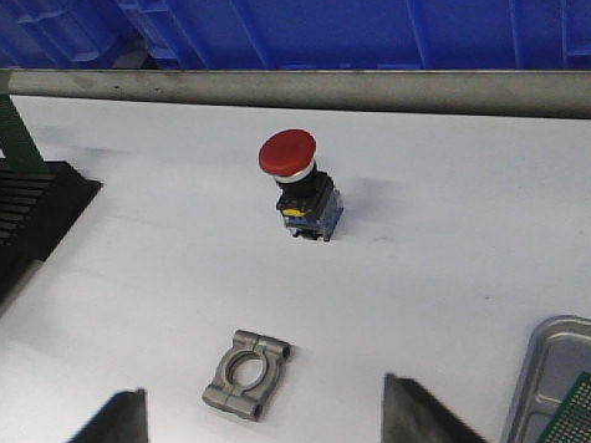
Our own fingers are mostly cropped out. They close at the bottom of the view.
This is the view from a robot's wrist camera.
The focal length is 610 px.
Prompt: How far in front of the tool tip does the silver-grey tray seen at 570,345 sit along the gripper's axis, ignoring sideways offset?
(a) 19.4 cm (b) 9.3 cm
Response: a

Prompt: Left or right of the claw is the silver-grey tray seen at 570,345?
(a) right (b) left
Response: a

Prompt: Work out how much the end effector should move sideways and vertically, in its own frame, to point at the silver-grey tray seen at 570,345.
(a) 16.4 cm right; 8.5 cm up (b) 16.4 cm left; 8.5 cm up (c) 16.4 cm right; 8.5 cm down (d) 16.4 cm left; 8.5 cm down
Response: c

